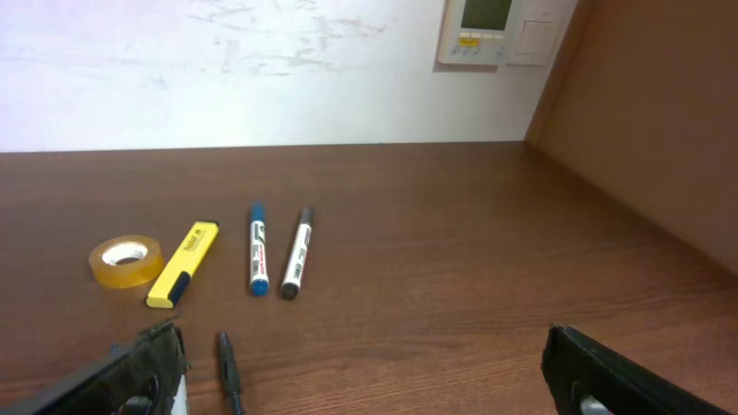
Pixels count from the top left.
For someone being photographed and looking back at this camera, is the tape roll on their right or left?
Right
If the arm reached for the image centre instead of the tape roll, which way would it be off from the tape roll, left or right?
Right
